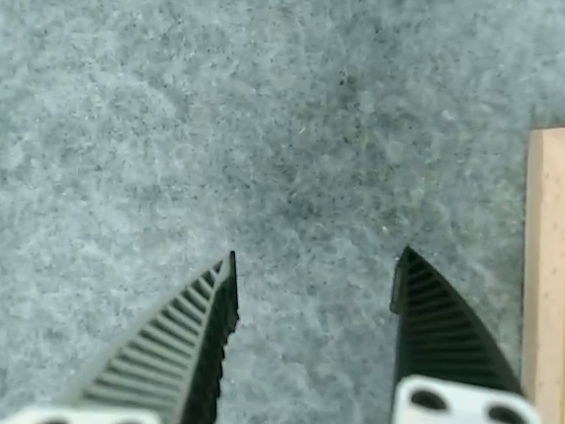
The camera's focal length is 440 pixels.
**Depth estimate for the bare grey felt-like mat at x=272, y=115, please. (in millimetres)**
about 149 millimetres

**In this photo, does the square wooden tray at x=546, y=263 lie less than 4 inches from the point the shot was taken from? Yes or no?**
no

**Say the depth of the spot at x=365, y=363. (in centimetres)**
about 15.8 centimetres

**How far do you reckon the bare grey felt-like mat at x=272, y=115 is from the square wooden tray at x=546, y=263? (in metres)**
about 0.104 metres

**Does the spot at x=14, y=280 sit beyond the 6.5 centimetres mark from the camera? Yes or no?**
yes

